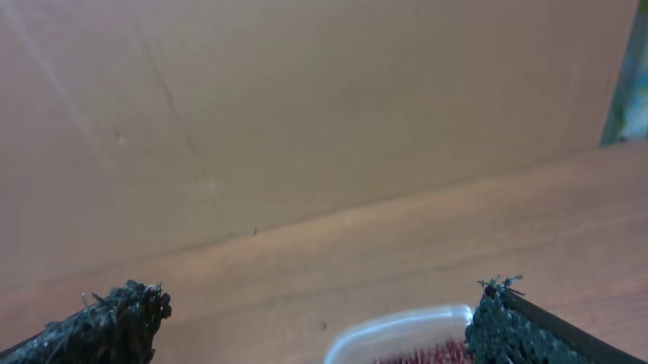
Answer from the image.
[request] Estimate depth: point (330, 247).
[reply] approx. 515 mm
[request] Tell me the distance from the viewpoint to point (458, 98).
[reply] approx. 498 mm
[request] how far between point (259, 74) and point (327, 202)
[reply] approx. 242 mm
